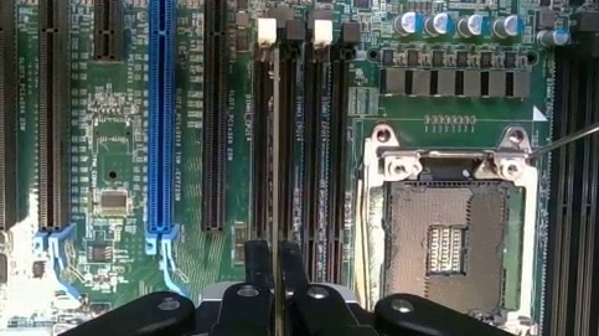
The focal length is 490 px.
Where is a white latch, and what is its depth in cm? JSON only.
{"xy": [267, 30], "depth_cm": 17.4}
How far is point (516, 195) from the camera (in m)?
0.200
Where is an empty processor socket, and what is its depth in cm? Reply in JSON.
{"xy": [455, 238], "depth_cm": 19.9}
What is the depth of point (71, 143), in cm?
19.1
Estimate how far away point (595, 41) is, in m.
0.182
